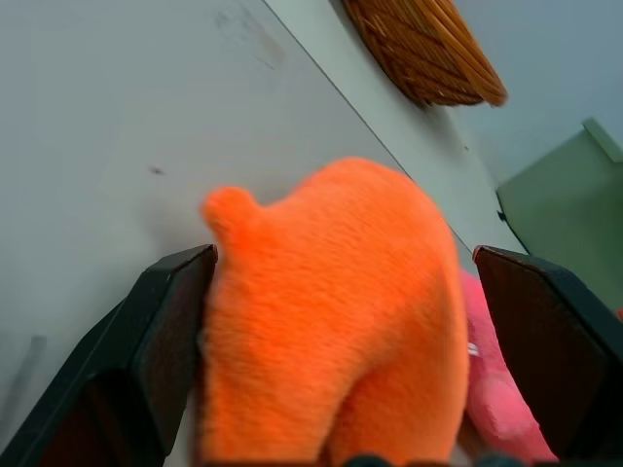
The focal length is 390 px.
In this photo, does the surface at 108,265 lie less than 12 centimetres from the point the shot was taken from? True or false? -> true
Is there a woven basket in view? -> Yes, a woven basket is at the top of the photo.
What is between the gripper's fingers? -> A fuzzy orange item.
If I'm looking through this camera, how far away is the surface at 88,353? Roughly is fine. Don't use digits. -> six centimetres
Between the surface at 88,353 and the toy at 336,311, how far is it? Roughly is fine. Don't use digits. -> five centimetres
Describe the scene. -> A fuzzy, bright orange item sits between two dark gripper fingers over a pale grey surface. A pink item is partly visible behind it on the right. A brown woven basket and a green box-like object are in the background.
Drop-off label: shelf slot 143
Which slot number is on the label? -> The label gives slot 143.
